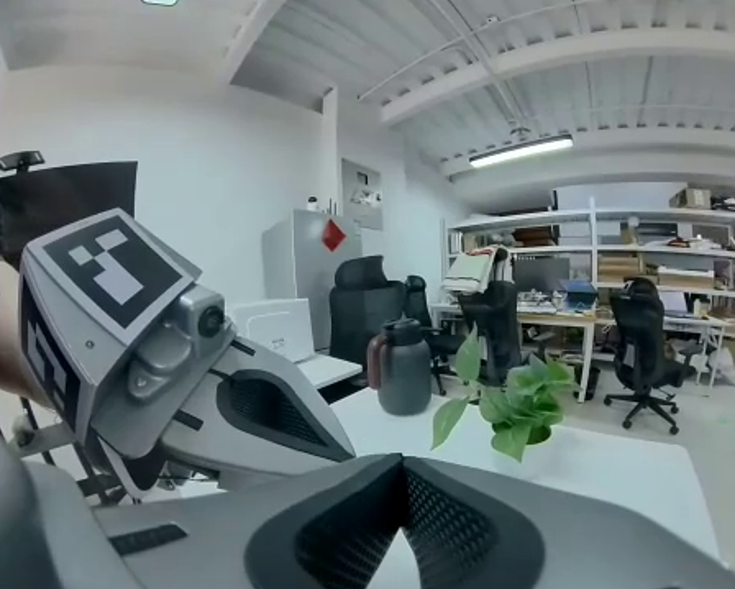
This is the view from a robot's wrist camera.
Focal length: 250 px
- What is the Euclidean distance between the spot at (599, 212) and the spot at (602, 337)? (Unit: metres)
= 1.470
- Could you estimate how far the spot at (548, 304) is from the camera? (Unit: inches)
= 78.4
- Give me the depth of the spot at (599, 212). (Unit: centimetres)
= 192.5
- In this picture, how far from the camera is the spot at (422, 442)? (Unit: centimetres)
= 42.4
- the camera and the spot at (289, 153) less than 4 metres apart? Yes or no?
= Yes.
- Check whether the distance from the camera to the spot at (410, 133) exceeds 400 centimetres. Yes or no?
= No.
